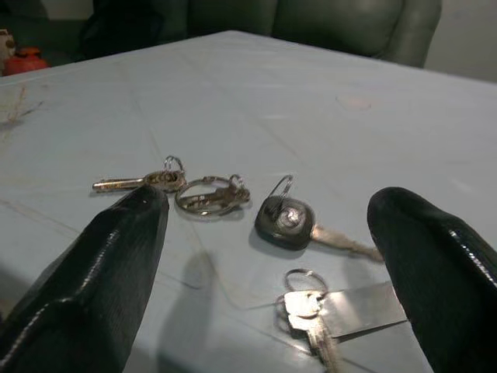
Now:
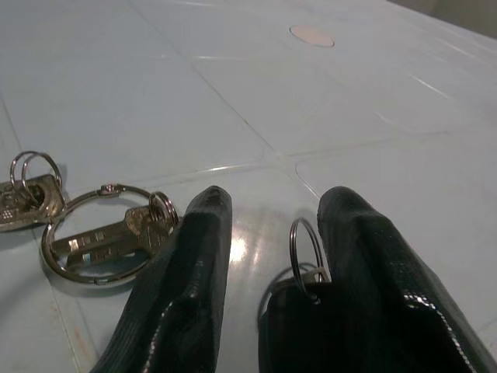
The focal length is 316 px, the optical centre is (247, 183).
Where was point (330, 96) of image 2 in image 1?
[358, 140]
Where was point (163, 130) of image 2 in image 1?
[238, 155]
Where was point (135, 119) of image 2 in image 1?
[222, 149]
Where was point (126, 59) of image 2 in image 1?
[219, 120]
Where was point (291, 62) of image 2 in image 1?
[332, 119]
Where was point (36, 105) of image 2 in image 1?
[171, 142]
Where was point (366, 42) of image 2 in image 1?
[402, 104]
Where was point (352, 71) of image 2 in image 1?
[382, 124]
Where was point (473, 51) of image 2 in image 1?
out of view
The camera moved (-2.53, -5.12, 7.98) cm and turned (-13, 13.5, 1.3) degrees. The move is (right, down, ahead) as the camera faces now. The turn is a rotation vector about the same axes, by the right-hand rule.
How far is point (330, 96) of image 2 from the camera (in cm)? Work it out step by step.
Same point in image 1: (358, 140)
Lens distortion: small
With the camera's turn undone = (358, 140) rotated by (13, -13.5, -1.3) degrees = (281, 66)
Parallax in x = 281 - 330 = -49 px
Pixels from centre = 281 - 247 = 34 px
Depth = (focal length × move right - pixels from centre × move ahead) / parallax = (316 × (-2.53) - 34 × 7.98) / (-49) = (-799.48 - 271.32) / (-49) = -1070.8 / (-49) = 21.9 cm
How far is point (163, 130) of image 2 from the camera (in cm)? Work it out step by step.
Same point in image 1: (238, 155)
Lens distortion: small
With the camera's turn undone = (238, 155) rotated by (13, -13.5, -1.3) degrees = (157, 78)
Parallax in y = 78 - 130 = -52 px
Pixels from centre = 78 - 183 = -105 px
Depth = (focal length × move down - pixels from centre × move ahead) / parallax = (316 × (-5.12) - (-105) × 7.98) / (-52) = (-1617.92 - (-837.9)) / (-52) = -780.02 / (-52) = 15.0 cm
